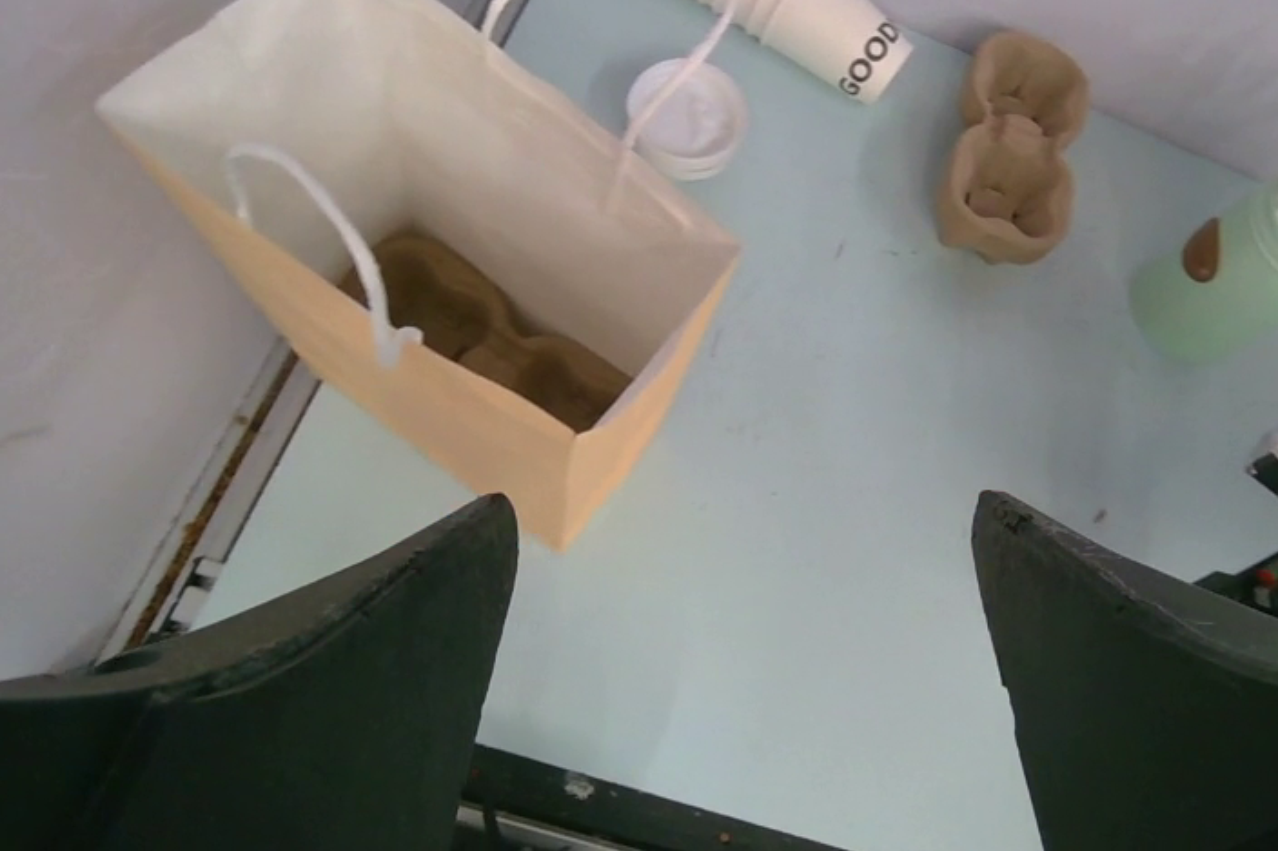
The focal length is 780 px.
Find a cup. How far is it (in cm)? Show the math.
Pixel: (1215, 294)
Endpoints: (1200, 229), (1266, 331)
Size in pixels = √((1266 - 1200)² + (331 - 229)²) = 121 px
Real size ≈ 9.8 cm
Distance from the camera = focal length · real size / size in pixels = 780 · 9.8 / 121 = 63.2 cm
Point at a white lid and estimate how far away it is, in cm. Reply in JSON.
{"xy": [692, 135], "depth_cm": 62.1}
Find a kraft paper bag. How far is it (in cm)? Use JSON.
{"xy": [333, 122], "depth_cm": 37.7}
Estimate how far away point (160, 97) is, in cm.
29.1
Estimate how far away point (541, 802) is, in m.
0.482
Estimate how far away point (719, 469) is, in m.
0.573
